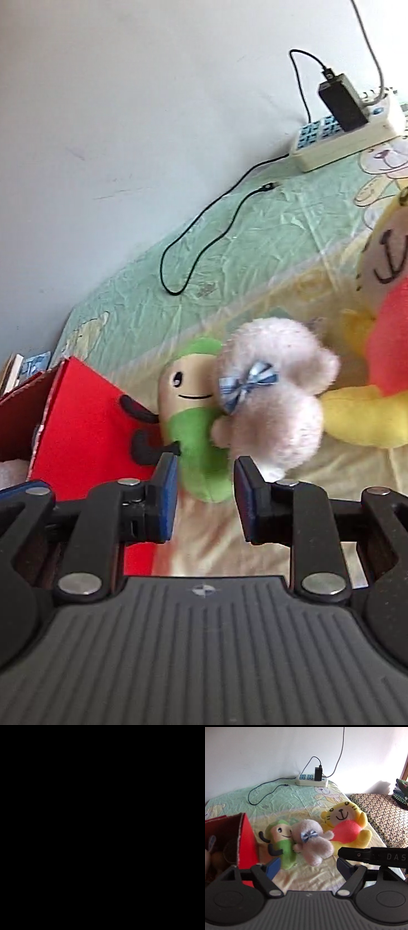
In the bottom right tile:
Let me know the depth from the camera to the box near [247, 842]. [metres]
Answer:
Approximately 0.217 m.
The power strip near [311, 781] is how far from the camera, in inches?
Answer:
Roughly 22.2 in.
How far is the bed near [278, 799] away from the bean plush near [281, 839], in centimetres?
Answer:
roughly 28.6 cm
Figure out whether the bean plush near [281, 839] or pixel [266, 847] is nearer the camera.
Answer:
The nearer one is the bean plush near [281, 839].
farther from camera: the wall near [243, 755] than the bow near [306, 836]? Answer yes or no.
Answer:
yes
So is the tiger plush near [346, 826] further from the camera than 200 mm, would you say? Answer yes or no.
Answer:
yes
